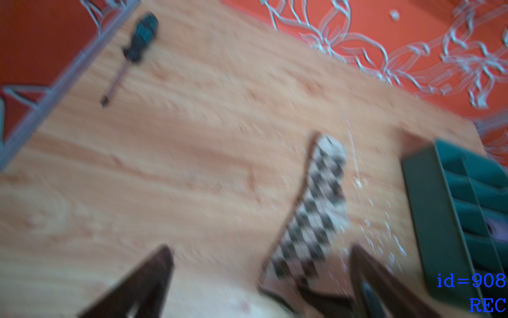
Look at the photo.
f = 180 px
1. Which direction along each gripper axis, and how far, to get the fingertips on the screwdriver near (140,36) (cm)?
21 cm to the left, 12 cm up, 33 cm forward
